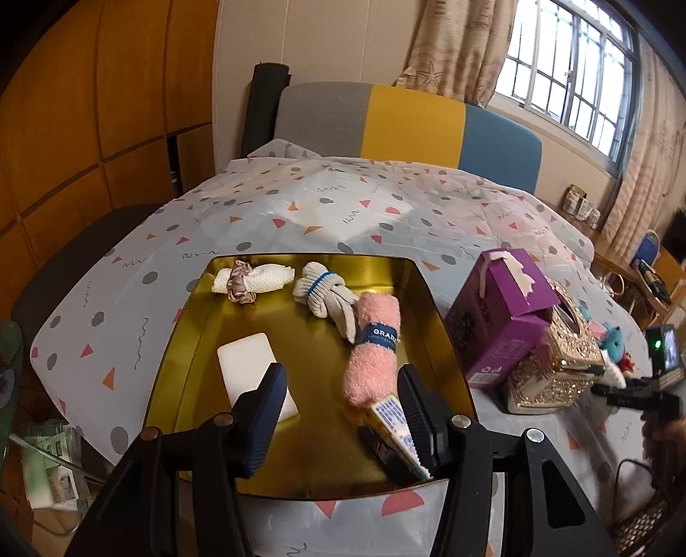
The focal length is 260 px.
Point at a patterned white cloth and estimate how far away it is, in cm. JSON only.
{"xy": [337, 198], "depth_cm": 56.0}
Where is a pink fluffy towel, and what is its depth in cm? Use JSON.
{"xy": [370, 378], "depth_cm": 22.3}
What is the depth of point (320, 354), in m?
0.290
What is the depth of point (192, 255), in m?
0.409
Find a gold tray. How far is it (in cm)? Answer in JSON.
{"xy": [317, 457], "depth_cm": 20.5}
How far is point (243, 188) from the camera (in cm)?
65.5
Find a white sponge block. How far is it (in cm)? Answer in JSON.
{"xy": [246, 358], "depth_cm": 25.1}
